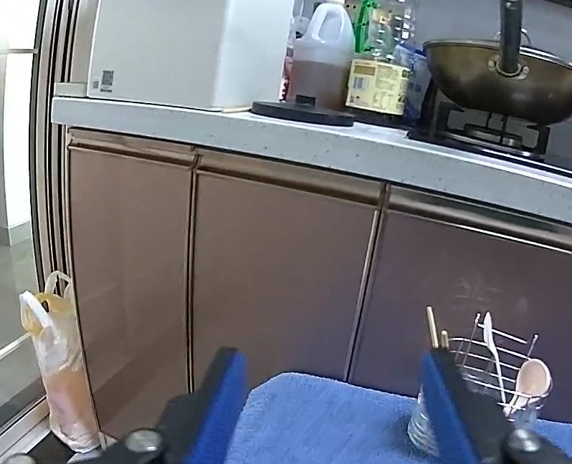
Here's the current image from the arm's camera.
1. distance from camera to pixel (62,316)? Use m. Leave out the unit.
0.808
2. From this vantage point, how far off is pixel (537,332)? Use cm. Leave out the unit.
48.8
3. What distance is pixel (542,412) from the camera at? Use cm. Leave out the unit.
51.4
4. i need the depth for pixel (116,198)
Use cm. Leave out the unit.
65.0
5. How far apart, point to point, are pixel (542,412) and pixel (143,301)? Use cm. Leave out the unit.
64.0
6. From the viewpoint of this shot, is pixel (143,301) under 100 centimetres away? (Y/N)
Y
